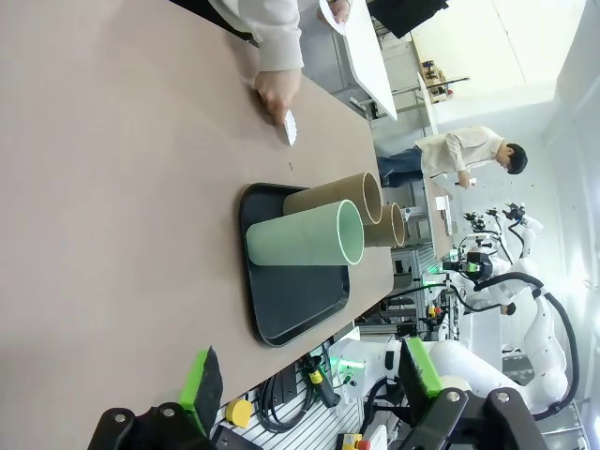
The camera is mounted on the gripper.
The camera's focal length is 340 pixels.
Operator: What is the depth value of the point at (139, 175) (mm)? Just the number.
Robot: 358
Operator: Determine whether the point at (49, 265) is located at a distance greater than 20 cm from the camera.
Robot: Yes.
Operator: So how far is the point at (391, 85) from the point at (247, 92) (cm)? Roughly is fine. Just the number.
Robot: 394
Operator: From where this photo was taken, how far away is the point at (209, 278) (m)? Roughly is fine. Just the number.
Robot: 0.43
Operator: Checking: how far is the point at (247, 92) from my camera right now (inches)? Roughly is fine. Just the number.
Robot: 22
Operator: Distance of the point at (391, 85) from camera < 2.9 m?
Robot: No.
